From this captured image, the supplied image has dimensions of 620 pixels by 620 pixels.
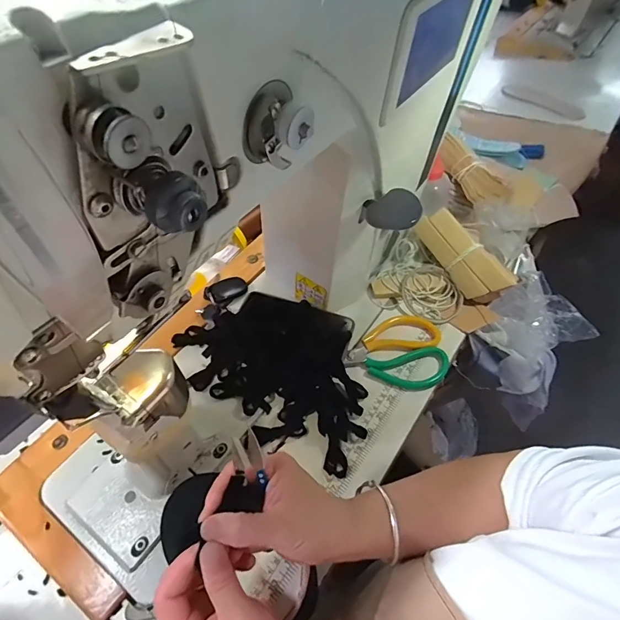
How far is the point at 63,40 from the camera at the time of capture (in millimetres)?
118

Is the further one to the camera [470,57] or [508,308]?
[508,308]

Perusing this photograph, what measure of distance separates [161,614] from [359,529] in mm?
145

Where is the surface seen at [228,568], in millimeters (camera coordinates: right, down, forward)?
(-56, 179, 271)

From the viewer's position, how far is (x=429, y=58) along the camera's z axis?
309 mm

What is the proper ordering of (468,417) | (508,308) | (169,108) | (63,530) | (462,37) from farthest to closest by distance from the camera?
1. (468,417)
2. (508,308)
3. (63,530)
4. (462,37)
5. (169,108)

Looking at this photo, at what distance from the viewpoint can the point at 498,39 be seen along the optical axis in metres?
1.045

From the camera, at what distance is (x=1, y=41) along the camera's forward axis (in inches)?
4.19

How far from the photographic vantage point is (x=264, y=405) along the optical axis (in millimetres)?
472

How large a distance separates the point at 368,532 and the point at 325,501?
3.9cm

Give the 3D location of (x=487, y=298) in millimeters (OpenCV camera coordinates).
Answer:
(243, -15, 535)

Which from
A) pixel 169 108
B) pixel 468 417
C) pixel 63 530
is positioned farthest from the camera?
pixel 468 417

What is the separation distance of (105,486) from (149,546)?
77 mm

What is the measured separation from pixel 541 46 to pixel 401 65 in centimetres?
102.2

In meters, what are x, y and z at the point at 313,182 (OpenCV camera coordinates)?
(0.004, -0.125, 0.386)

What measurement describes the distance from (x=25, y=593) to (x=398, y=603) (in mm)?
352

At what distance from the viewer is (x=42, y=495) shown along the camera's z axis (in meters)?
0.405

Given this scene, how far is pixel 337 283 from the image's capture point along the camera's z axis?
0.503 m

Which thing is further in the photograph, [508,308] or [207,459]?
[508,308]

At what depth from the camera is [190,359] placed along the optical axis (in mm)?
501

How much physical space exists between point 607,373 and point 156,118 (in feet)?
5.657

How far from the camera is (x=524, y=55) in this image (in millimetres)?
1050

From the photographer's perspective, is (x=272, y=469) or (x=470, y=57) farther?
(x=470, y=57)
